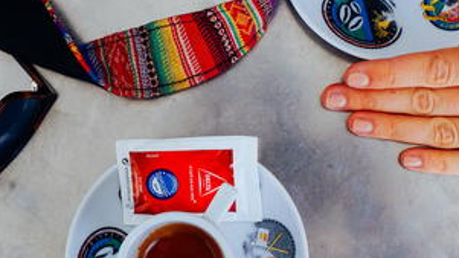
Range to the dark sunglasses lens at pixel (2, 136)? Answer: The depth is 36.3 centimetres.
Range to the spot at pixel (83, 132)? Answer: The depth is 37.3 centimetres.
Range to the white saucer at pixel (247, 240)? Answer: The depth is 34.9 centimetres.
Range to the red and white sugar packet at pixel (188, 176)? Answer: The depth is 35.2 centimetres.
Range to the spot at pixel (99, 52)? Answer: The depth is 37.3 centimetres.
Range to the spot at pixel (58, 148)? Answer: The depth is 37.3 centimetres.
